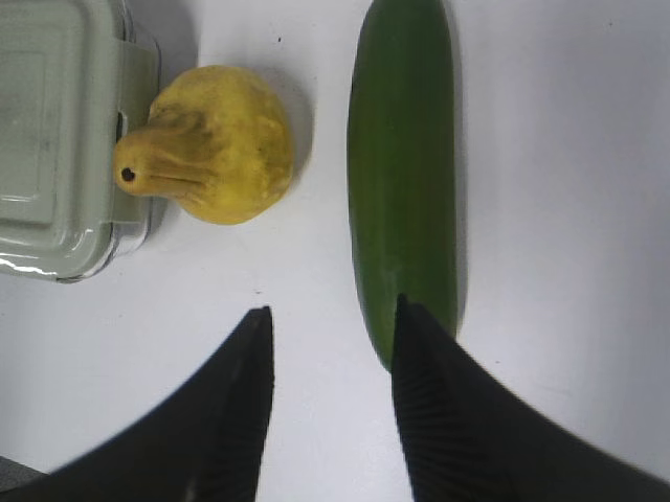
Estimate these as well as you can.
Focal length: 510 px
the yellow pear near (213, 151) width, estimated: 66 mm
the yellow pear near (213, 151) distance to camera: 214 mm
